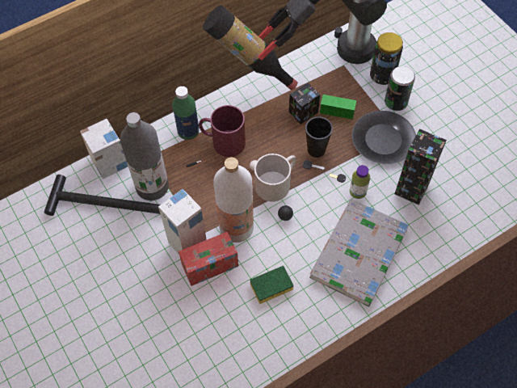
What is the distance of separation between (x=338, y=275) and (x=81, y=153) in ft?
3.733

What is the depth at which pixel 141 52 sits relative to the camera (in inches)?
88.57

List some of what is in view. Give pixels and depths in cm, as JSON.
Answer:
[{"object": "block", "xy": [338, 107], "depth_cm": 195.9}, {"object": "box", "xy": [304, 103], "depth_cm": 191.8}]

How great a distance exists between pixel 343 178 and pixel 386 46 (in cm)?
37.6

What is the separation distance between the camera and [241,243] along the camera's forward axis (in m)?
1.810

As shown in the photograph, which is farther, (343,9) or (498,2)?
(498,2)

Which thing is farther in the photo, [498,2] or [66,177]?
[498,2]

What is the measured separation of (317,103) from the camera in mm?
1955

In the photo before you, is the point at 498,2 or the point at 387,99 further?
the point at 498,2

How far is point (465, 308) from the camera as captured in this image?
1711 mm

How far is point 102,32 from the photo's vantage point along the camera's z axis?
2089 millimetres

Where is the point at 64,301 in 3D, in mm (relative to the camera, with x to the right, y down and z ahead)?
(-472, 260, 1740)

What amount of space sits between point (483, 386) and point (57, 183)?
1.441 meters

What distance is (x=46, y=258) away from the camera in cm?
179.6

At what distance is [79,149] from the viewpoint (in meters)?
2.445

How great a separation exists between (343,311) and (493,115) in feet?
2.390

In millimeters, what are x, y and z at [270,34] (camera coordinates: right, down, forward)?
(42, -569, 2555)

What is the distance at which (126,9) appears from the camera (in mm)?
2070
